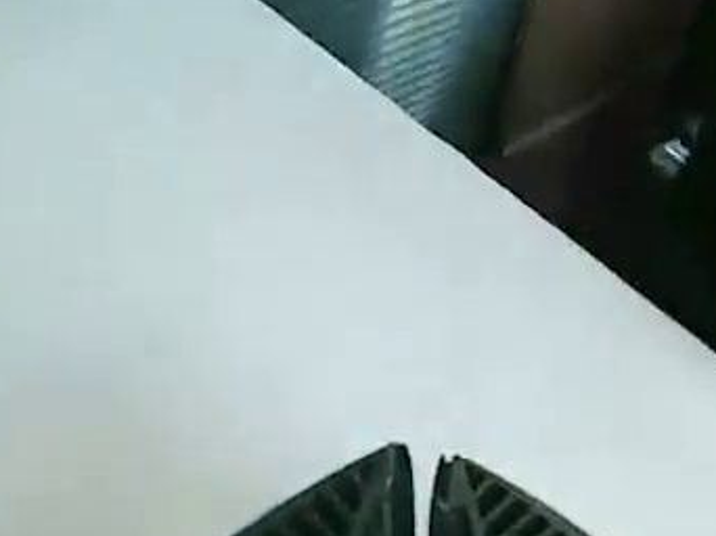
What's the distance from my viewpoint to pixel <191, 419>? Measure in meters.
about 0.419 meters
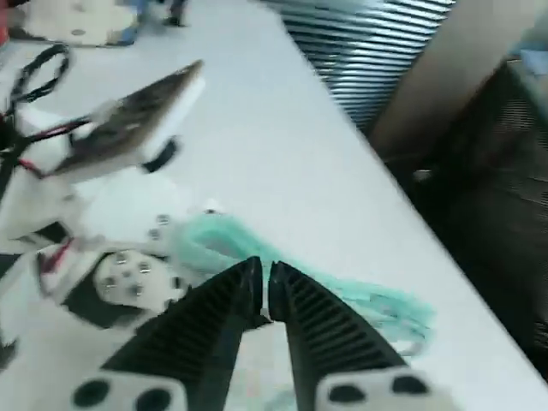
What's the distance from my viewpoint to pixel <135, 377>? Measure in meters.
about 0.080 meters
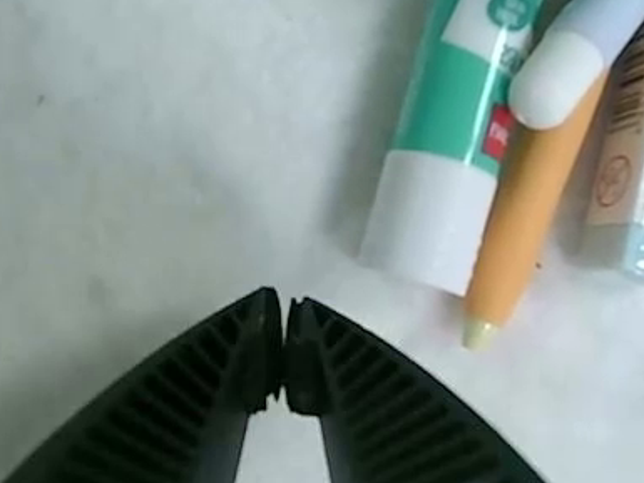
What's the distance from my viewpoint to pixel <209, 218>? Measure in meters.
about 0.140 meters
